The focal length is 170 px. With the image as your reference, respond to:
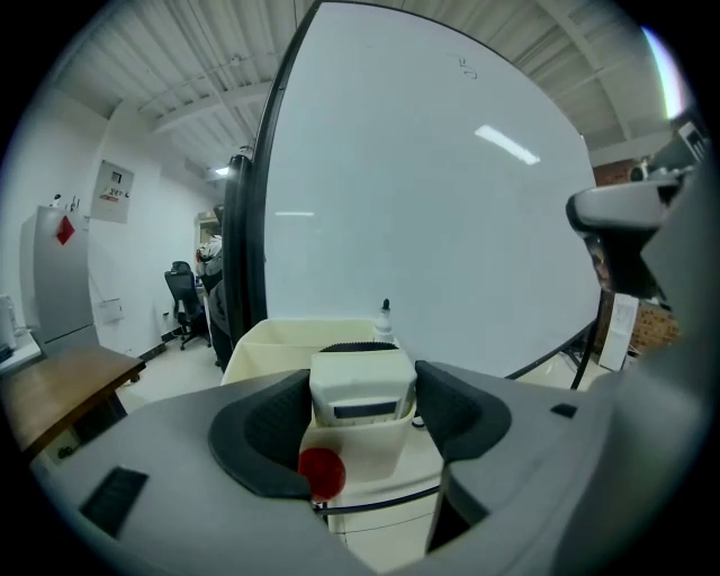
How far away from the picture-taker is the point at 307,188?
41.1cm

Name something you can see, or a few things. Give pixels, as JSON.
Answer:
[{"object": "white-and-grey eraser", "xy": [360, 381]}, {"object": "small bottle", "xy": [385, 322]}]

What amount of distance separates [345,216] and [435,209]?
0.863 feet

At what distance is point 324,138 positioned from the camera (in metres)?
0.39

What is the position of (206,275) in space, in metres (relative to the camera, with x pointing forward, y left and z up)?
(1.139, 1.309, 0.105)

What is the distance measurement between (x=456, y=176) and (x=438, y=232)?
20.1 centimetres

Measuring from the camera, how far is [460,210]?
45.4 cm

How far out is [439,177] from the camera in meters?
0.43

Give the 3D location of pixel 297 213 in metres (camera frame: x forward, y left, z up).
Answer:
(0.421, 0.172, 0.201)

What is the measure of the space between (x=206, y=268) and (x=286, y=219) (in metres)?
1.29

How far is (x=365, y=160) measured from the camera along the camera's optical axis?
1.339ft

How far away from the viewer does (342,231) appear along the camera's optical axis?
44.0 cm

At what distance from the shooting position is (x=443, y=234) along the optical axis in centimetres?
46.3

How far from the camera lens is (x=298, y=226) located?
428mm

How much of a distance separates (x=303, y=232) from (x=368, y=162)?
0.27 metres
